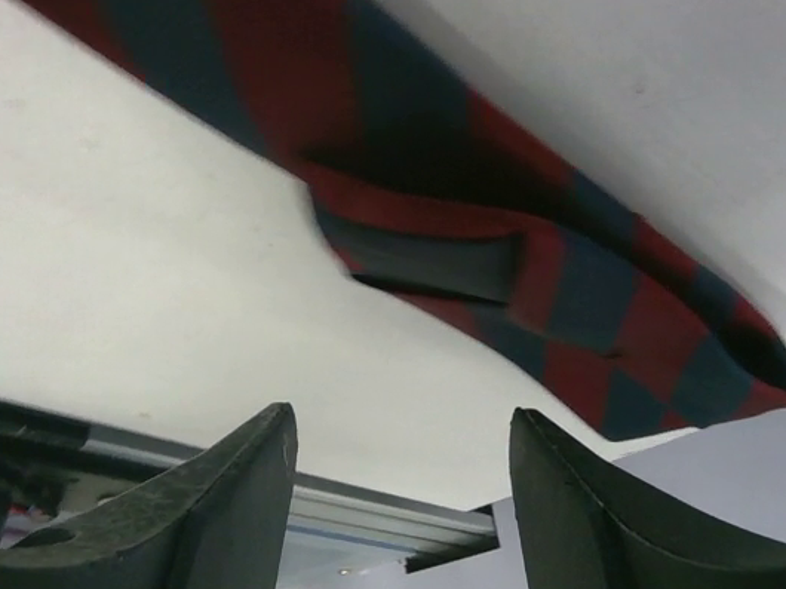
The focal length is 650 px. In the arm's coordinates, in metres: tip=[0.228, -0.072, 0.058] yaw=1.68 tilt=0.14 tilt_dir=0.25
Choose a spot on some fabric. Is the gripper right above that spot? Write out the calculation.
Fabric: pixel (456, 209)
Spot straight below the gripper: (398, 281)
Offset right in the picture ≈ 0.013 m
Offset up in the picture ≈ 0.030 m
Picture right, in the arm's axes = (cos(yaw), sin(yaw)) = (cos(1.68), sin(1.68)) = (-0.109, 0.994)
Picture up, in the arm's axes = (-sin(yaw), cos(yaw)) = (-0.994, -0.109)
Move = offset right × picture right + offset up × picture up = 0.013 × (-0.109, 0.994) + 0.030 × (-0.994, -0.109) = (-0.031, 0.010) m
New position = tip + move = (0.228, -0.072) + (-0.031, 0.010) = (0.197, -0.062) m
Distance to move = √((-0.031)² + 0.010²) = 0.033 m
Lined up (within 0.02 m)? 0.033 ≥ 0.02, so no
